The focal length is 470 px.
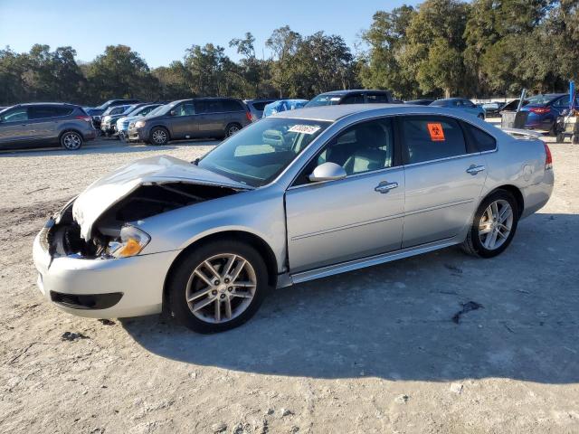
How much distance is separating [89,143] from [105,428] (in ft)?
65.7

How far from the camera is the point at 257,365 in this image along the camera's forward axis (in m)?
3.09

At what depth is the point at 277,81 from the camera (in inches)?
2411

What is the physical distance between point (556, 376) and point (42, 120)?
17696 mm

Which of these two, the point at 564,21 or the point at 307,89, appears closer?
the point at 564,21

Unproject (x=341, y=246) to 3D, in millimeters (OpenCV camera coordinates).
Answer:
(428, 242, 3865)

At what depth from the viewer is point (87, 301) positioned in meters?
3.17

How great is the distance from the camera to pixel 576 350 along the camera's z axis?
124 inches

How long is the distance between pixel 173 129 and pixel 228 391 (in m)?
16.1

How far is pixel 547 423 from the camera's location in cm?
253

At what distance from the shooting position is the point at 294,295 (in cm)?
412

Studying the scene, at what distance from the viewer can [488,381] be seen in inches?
113

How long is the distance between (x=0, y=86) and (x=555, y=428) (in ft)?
202

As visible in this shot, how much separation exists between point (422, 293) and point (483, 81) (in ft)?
169

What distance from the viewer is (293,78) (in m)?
60.6

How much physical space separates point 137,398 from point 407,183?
270 centimetres

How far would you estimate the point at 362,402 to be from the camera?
2713 mm

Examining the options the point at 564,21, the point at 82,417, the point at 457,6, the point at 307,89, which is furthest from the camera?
the point at 307,89

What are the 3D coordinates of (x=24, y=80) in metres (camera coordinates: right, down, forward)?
(-30.65, -15.77, 54.47)

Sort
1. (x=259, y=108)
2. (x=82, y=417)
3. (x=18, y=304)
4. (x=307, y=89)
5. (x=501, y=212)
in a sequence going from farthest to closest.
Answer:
(x=307, y=89), (x=259, y=108), (x=501, y=212), (x=18, y=304), (x=82, y=417)

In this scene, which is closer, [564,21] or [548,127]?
[548,127]

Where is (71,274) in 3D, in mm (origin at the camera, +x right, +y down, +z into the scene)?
(-1454, 382, 3131)

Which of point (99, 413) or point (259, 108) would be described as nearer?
point (99, 413)
